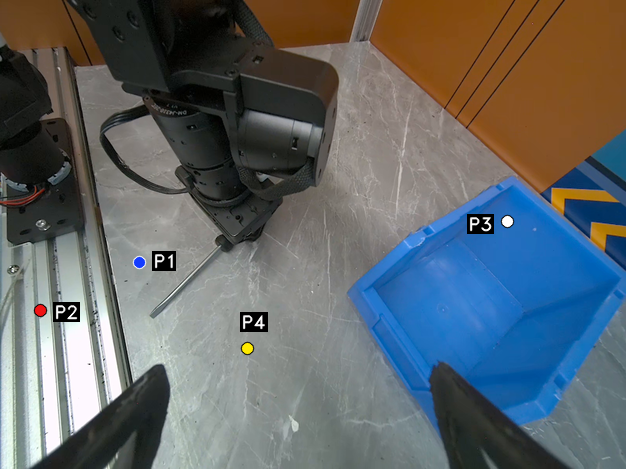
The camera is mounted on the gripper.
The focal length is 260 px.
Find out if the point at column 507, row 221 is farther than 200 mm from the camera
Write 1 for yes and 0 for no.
1
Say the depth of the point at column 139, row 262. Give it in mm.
299
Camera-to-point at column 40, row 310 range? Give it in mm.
255
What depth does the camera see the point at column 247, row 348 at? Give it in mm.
279
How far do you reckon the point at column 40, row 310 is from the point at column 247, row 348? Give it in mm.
212
